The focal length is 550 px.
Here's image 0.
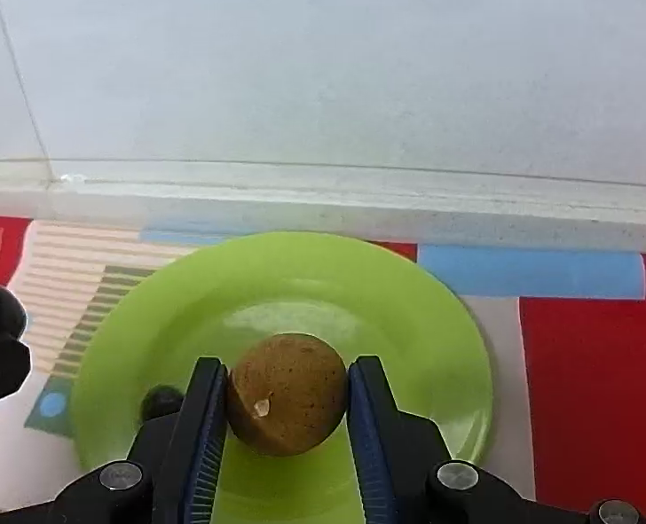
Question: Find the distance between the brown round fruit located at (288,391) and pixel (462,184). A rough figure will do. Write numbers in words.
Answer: Twenty-five centimetres.

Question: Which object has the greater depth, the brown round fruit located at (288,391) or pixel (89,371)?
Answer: Pixel (89,371).

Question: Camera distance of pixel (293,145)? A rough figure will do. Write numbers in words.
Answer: Thirty-three centimetres.

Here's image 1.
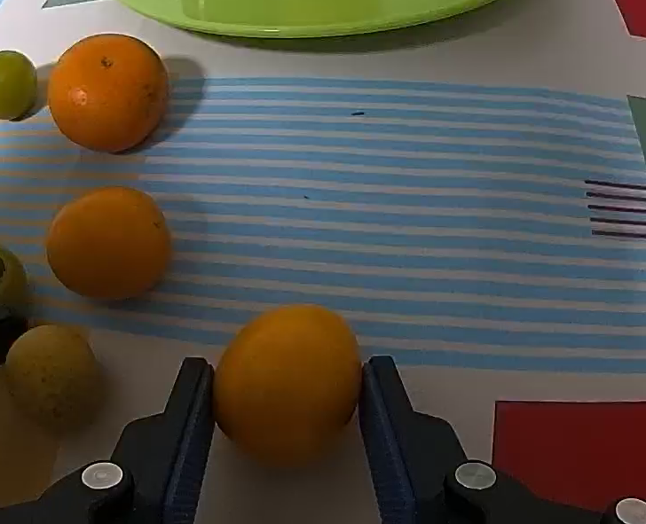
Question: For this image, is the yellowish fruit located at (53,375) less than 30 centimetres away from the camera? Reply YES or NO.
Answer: YES.

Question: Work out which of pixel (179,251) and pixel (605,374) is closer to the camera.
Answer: Pixel (605,374).

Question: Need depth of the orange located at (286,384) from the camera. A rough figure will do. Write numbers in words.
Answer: Ten centimetres.

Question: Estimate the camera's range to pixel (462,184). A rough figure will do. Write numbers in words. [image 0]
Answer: Thirty-three centimetres.

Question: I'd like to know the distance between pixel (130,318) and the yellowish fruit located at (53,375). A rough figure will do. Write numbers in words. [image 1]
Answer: Three centimetres.

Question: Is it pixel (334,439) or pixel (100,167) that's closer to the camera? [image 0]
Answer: Pixel (334,439).

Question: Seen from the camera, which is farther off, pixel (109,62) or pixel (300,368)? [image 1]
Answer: Pixel (109,62).

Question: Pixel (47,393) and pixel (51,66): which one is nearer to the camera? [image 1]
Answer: Pixel (47,393).

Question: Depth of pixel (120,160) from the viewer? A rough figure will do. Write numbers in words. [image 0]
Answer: Thirty-six centimetres.

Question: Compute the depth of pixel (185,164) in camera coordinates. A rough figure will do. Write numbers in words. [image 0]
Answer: Thirty-five centimetres.

